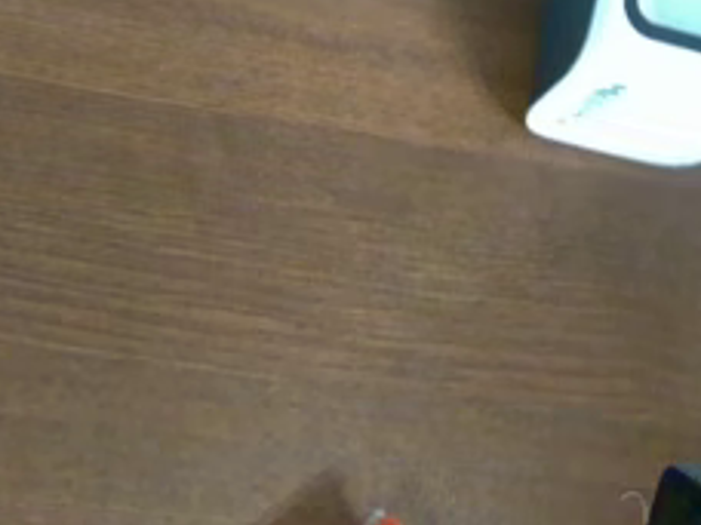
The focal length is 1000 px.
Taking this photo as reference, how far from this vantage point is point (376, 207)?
0.42 meters

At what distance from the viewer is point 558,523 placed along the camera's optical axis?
42.7 centimetres

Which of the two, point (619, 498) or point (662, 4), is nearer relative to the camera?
point (662, 4)

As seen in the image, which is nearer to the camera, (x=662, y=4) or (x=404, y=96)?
(x=662, y=4)

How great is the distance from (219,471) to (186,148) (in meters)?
0.13

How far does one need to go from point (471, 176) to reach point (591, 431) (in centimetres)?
11.5

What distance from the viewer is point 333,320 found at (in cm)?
40.8

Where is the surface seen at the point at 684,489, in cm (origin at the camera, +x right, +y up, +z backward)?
(2.9, -2.0, -10.0)

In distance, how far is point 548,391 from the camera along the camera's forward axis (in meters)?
0.44

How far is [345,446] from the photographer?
0.40 m

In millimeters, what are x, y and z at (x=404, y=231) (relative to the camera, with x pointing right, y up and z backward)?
(20, 13, -427)

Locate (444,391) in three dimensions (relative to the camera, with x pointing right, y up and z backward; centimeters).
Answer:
(3.5, -5.1, -42.0)

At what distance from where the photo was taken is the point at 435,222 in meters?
0.43

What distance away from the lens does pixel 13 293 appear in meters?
0.36

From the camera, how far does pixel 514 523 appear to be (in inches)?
16.54

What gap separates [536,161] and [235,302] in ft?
0.50

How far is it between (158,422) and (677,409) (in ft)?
0.73

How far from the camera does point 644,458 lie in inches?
17.60

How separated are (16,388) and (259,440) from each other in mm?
94

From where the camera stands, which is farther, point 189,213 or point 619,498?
point 619,498

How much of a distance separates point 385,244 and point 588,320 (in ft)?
0.31
